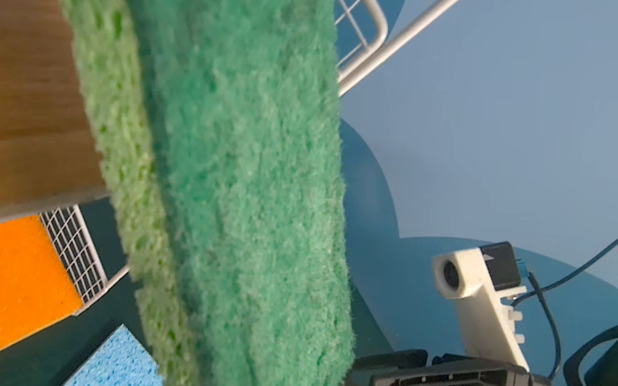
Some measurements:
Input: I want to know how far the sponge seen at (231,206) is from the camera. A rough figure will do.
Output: About 9 cm
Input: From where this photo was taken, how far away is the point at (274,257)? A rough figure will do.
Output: About 10 cm
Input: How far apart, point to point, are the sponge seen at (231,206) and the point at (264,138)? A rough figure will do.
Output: About 2 cm
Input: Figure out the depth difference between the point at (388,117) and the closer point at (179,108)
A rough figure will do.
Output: About 53 cm
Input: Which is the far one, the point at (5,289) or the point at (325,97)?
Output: The point at (5,289)
